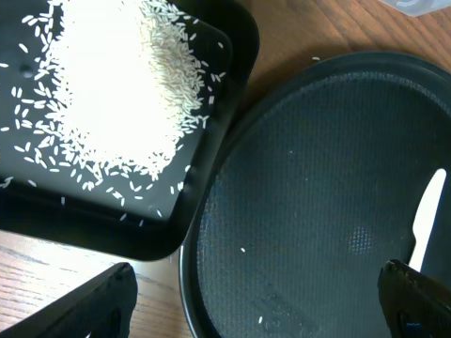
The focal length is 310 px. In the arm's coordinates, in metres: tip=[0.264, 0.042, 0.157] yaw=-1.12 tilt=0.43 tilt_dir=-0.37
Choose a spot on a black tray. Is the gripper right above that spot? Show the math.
Black tray: at (22, 209)
Going straight down, the gripper lands at: (194, 177)
Gap right in the picture ≈ -0.118 m
Gap up in the picture ≈ -0.015 m
Picture right, in the arm's axes = (cos(yaw), sin(yaw)) = (cos(-1.12), sin(-1.12)) = (0.436, -0.900)
Picture up, in the arm's axes = (-sin(yaw), cos(yaw)) = (0.900, 0.436)
Move = gap right × picture right + gap up × picture up = -0.118 × (0.436, -0.900) + (-0.015) × (0.900, 0.436) = (-0.065, 0.100) m
Target = tip + move = (0.264, 0.042) + (-0.065, 0.100) = (0.199, 0.142) m
Distance to move = √((-0.065)² + 0.100²) = 0.119 m
Lined up (within 0.02 m)? 0.119 ≥ 0.02, so no
